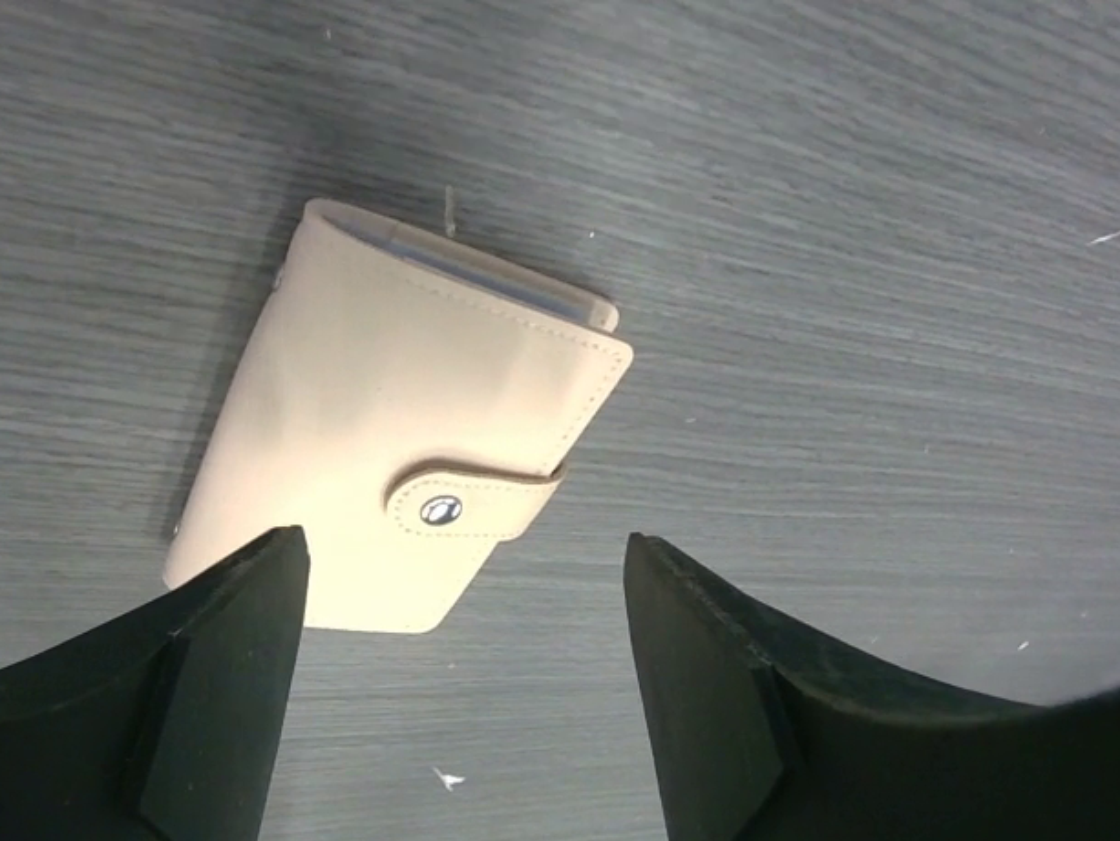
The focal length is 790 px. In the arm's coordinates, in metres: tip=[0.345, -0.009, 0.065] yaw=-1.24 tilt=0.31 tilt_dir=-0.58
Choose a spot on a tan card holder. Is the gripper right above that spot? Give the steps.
Tan card holder: at (430, 370)
Going straight down, the gripper lands at: (423, 427)
Error right in the picture ≈ 0.001 m
Error up in the picture ≈ 0.015 m
Picture right, in the arm's axes = (cos(yaw), sin(yaw)) = (cos(-1.24), sin(-1.24)) = (0.325, -0.946)
Picture up, in the arm's axes = (-sin(yaw), cos(yaw)) = (0.946, 0.325)
Move = error right × picture right + error up × picture up = 0.001 × (0.325, -0.946) + 0.015 × (0.946, 0.325) = (0.015, 0.004) m
Goal = tip + move = (0.345, -0.009) + (0.015, 0.004) = (0.360, -0.005) m
Distance to move = √(0.015² + 0.004²) = 0.016 m
Lined up (within 0.02 m)? 0.016 < 0.02, so yes
